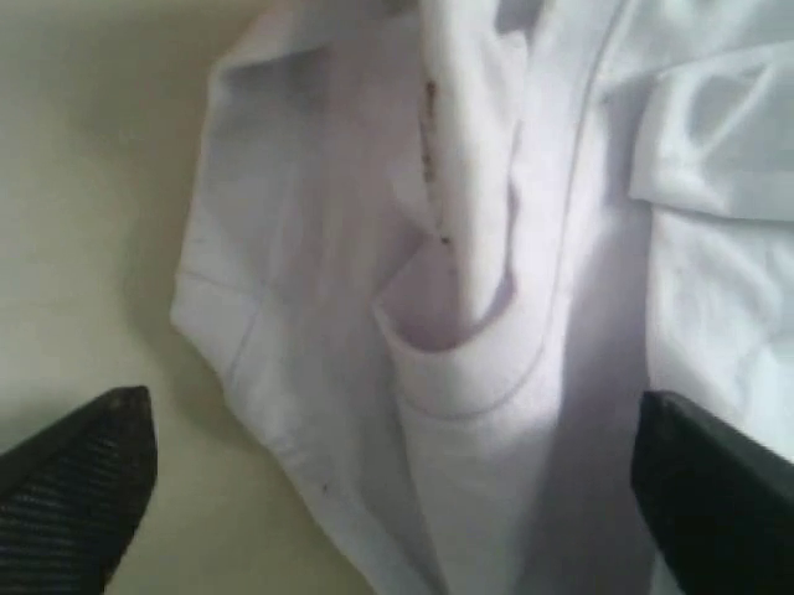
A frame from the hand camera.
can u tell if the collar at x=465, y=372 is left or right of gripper Right.
